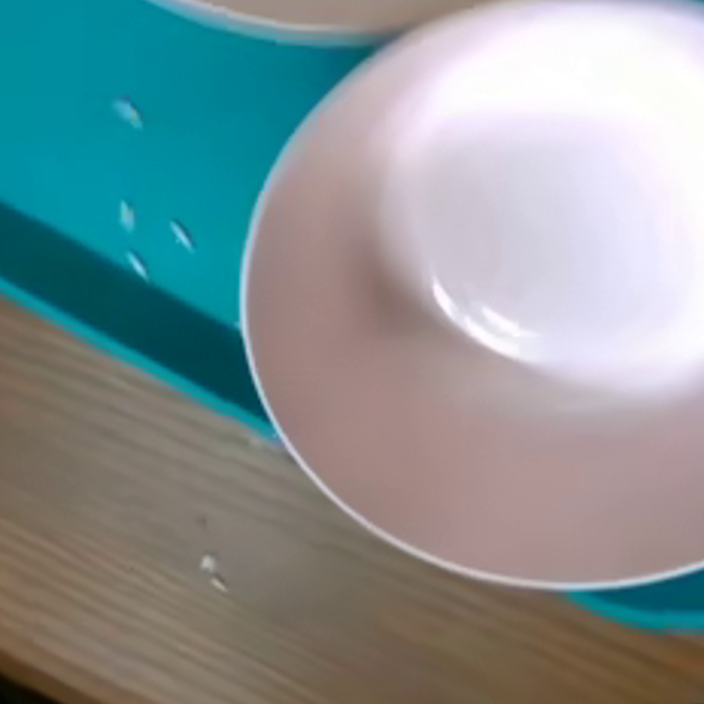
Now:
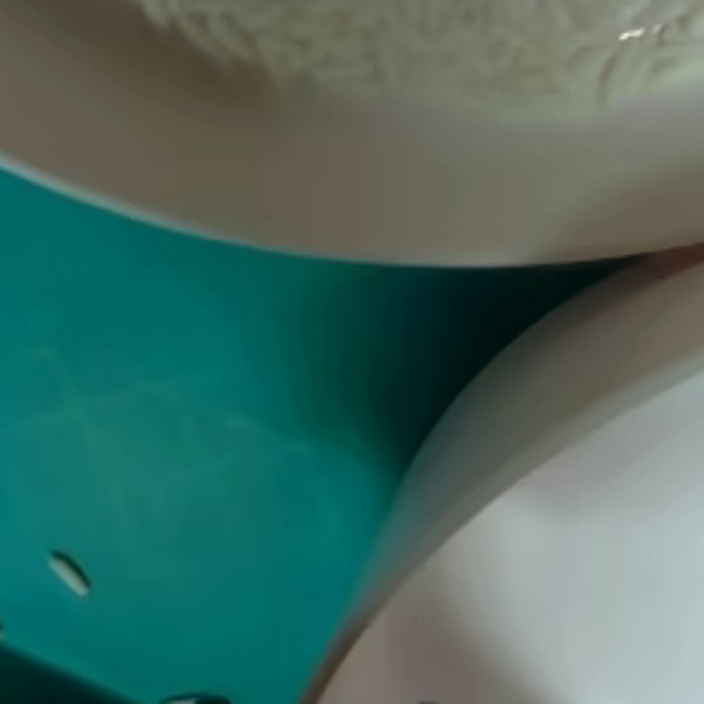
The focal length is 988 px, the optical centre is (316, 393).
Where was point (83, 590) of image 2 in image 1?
[190, 246]
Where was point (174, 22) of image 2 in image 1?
out of view
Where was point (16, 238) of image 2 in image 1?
[155, 39]
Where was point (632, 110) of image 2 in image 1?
out of view
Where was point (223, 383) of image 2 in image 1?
[262, 121]
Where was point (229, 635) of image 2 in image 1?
hidden
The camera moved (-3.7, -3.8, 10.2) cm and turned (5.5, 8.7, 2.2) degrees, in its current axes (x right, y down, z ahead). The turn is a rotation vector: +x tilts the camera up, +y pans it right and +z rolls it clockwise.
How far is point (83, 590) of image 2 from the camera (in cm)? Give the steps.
In image 1: (190, 246)
Lens distortion: small
With the camera's turn undone = (190, 246) rotated by (-5.5, -8.7, -2.2) degrees = (31, 347)
Parallax in y = 347 - 590 = -243 px
Pixels from centre = 347 - 393 = -46 px
Depth = (focal length * move down - pixels from centre * move ahead) / parallax = (988 * (-3.8) - (-46) * 10.2) / (-243) = (-3754.4 - (-469.2)) / (-243) = -3285.2 / (-243) = 13.5 cm
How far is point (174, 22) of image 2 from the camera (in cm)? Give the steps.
In image 1: out of view, so can't triangulate
Depth: about 9.8 cm
